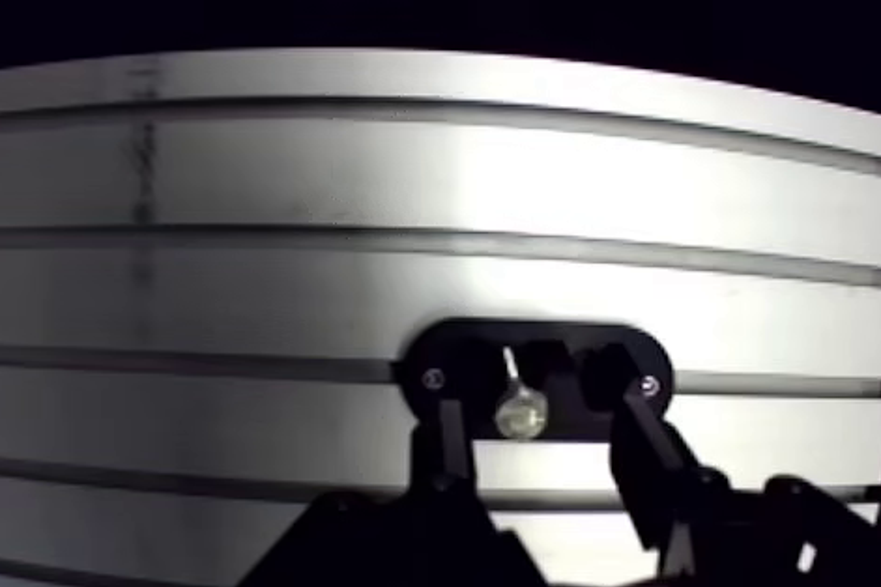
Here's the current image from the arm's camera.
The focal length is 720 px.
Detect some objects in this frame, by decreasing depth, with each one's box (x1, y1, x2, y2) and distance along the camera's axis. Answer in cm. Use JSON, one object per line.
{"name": "black oval socket base", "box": [395, 318, 675, 441], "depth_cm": 26.0}
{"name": "clear light bulb", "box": [494, 348, 548, 441], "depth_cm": 22.3}

